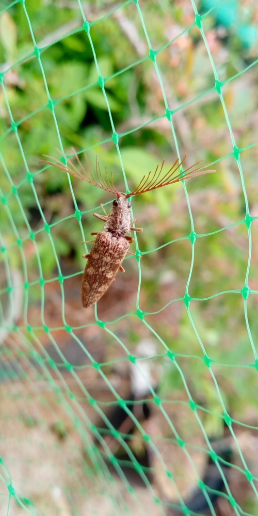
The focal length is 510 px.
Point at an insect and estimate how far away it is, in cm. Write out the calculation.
Position in the image: (115, 222)
Edges: (83, 305), (163, 160)
Apparent span = √((163 − 83)² + (305 − 160)²) = 166 px
True span ≈ 3.8 cm
Depth = focal length × true span / apparent span = 510 × 3.8 / 166 = 11.7 cm
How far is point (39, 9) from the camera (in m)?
0.14
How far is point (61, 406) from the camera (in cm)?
17.0
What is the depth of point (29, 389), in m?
0.16
